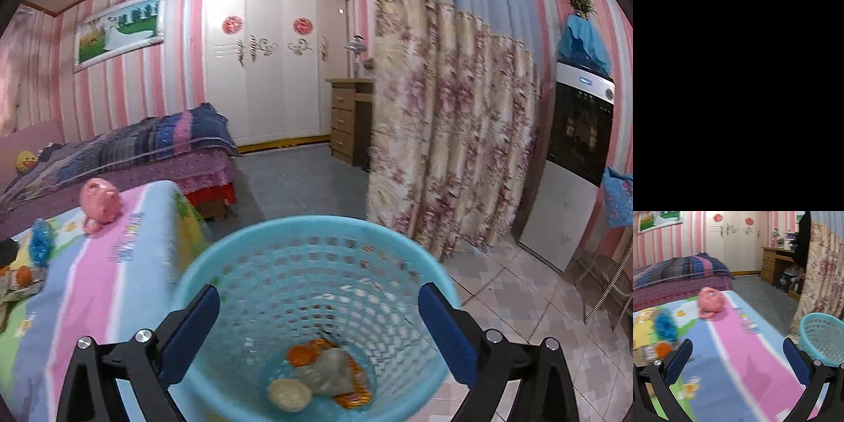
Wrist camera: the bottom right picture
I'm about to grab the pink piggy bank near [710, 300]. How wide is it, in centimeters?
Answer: 8.4 centimeters
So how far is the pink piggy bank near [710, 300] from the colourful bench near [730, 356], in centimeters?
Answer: 17.6 centimeters
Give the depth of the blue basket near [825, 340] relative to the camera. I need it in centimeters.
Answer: 35.0 centimeters
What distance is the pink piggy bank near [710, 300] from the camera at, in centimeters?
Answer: 32.9 centimeters
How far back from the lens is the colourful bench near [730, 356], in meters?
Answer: 0.226 meters
